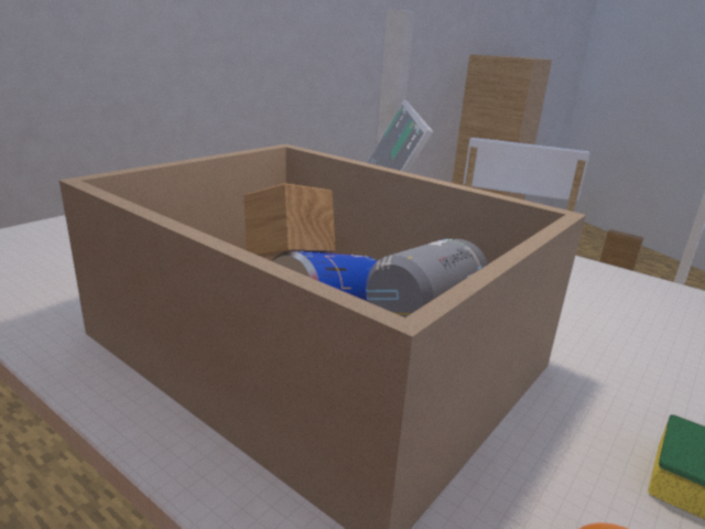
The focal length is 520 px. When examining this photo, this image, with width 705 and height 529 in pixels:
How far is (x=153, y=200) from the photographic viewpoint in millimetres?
565

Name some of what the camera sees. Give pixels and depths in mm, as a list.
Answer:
- jar (421, 274): 390 mm
- cube (289, 220): 448 mm

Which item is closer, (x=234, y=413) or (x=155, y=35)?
(x=234, y=413)

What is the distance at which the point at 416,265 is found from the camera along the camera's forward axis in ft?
1.291

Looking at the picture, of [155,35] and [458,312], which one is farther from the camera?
[155,35]

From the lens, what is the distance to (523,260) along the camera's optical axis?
15.09 inches

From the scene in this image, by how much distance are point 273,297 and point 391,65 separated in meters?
2.418

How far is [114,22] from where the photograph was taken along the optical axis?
243.7 cm

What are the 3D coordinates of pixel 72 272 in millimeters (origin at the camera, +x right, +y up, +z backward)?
(-375, -11, -697)

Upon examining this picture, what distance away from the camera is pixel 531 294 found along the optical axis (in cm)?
42.6

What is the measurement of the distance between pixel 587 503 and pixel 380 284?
226 millimetres

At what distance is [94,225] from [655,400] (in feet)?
1.844

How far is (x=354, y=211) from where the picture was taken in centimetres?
65.2

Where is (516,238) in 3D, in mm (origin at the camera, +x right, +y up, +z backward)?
(165, 26, -527)

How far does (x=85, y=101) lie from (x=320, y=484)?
104.82 inches

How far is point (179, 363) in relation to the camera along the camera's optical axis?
1.466 ft

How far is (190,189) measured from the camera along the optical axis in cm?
59.8
